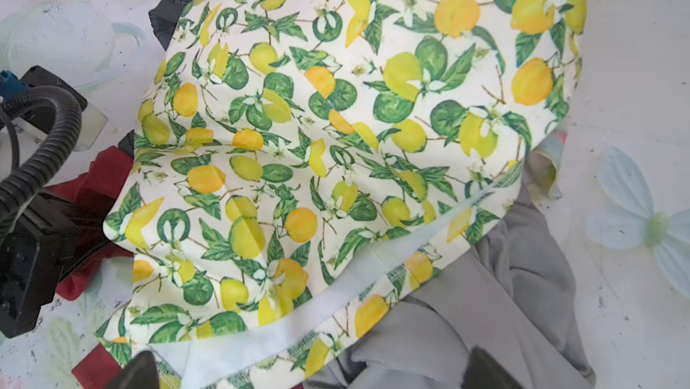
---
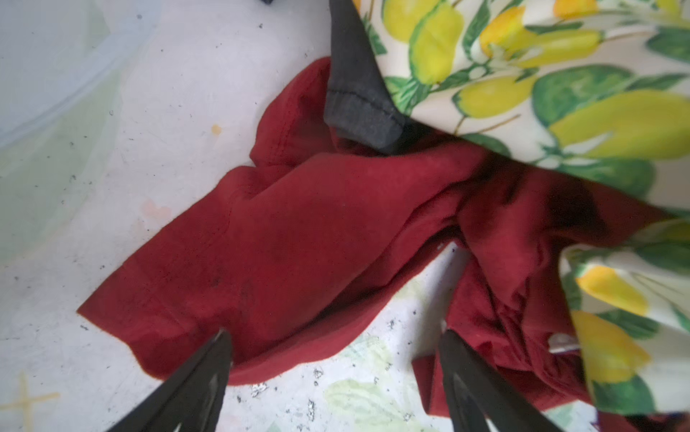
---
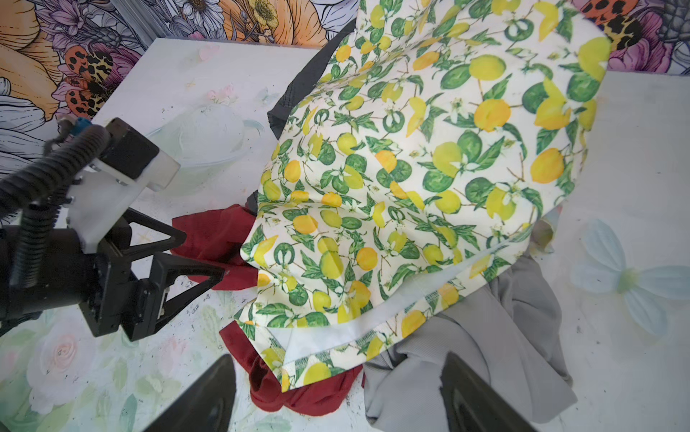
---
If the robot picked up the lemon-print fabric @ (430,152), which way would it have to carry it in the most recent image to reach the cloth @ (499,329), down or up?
down
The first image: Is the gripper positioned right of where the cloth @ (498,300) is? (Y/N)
N
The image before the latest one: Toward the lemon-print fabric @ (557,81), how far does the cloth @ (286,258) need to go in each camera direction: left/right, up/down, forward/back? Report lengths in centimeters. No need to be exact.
right 9cm, then up 6cm, then back 5cm
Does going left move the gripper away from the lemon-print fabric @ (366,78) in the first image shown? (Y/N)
Y
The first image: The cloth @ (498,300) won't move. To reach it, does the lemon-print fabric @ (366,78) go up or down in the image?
down
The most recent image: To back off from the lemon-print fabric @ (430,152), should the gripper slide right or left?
left
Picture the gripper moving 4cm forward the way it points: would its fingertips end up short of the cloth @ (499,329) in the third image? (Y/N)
Y
